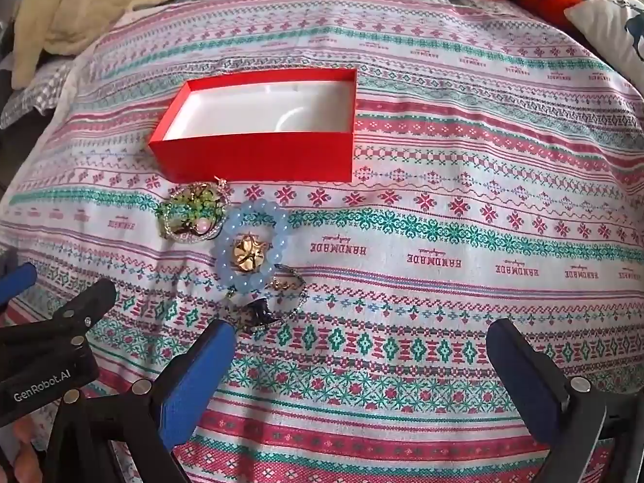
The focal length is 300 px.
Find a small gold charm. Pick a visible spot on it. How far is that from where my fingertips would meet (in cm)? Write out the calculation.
Where the fingertips would meet: at (367, 318), depth ≈ 12.9 cm
Small gold charm: at (250, 251), depth ≈ 21.5 cm
Ahead = object depth − fingertip depth = 21.5 − 12.9 = 8.6 cm
Right of the fingertips ≈ -8.8 cm
Down from the fingertips ≈ -2.5 cm
Straight-line distance = √(ahead² + right² + down²) = √(8.6² + (-8.8)² + (-2.5)²) = 12.6 cm
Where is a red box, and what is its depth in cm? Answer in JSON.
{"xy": [196, 141], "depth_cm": 20.5}
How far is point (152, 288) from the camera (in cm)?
19.6
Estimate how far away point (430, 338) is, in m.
0.192
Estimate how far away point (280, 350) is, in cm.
18.0
